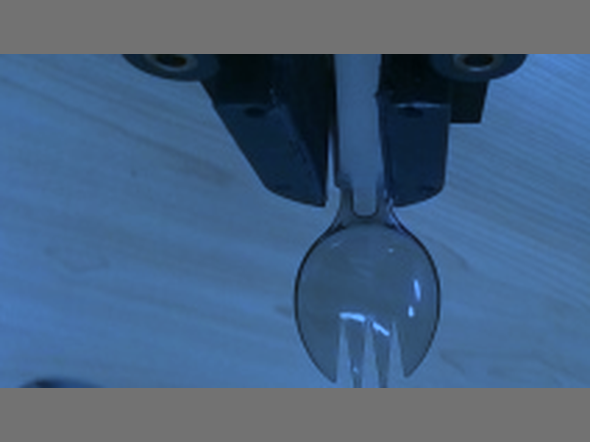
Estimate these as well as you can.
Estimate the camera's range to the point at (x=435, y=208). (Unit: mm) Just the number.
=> 203
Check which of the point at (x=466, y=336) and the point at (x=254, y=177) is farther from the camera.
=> point at (x=466, y=336)
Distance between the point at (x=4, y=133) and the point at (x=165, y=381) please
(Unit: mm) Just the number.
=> 128
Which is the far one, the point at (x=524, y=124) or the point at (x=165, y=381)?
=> point at (x=165, y=381)
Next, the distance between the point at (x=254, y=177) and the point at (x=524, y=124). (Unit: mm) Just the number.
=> 88
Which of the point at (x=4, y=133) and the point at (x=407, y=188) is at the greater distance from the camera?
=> point at (x=4, y=133)
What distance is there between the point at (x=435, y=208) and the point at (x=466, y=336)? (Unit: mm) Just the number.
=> 71
